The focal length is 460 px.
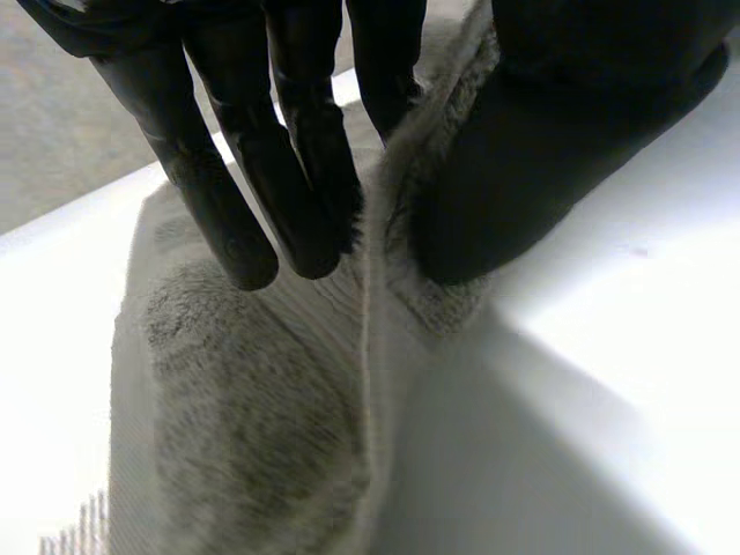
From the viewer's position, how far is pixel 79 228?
491mm

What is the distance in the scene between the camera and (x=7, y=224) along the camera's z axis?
57.5cm

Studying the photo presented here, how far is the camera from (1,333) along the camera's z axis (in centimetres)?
35.9

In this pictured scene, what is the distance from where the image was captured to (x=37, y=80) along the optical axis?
0.530 metres

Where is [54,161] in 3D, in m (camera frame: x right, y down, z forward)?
(-0.399, -0.152, 0.568)

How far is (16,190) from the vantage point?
564 millimetres

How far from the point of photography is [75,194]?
0.591 m

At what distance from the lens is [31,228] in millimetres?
543

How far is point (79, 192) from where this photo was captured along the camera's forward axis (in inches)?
23.30

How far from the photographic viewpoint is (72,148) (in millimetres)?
570
